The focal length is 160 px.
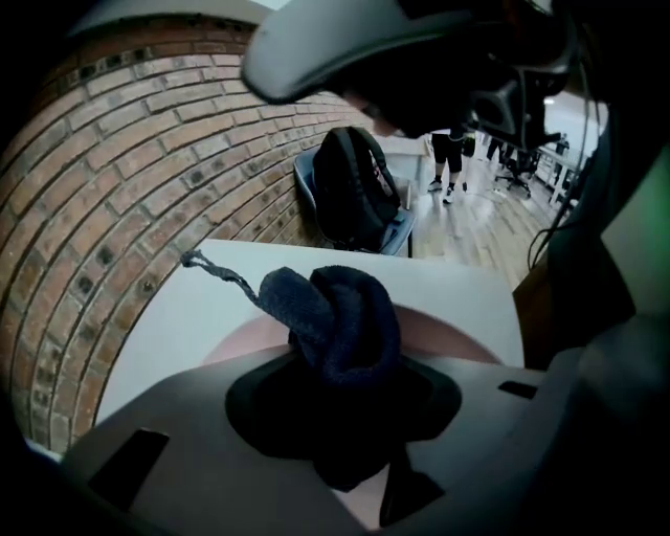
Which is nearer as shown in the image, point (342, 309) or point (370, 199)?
point (342, 309)

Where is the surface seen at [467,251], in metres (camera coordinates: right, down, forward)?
(1.077, -0.133, 1.101)

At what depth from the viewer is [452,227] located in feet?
4.33

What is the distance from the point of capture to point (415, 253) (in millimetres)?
1188

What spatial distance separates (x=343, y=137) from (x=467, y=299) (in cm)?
62.4

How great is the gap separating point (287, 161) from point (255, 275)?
0.61 m

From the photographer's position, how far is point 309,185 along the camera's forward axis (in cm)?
63.4

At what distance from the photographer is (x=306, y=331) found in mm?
82

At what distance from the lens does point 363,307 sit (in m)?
0.09

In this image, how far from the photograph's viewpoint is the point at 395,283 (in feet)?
0.51

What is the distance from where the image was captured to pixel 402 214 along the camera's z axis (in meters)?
0.80

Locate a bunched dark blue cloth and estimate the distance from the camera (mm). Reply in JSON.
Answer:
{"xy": [341, 320], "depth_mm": 85}

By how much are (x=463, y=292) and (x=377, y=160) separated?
2.273ft

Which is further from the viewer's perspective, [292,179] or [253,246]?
[292,179]

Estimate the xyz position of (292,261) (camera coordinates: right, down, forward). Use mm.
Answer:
(-61, -9, 210)

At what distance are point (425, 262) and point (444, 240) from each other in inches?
54.34

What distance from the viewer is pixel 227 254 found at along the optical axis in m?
0.27
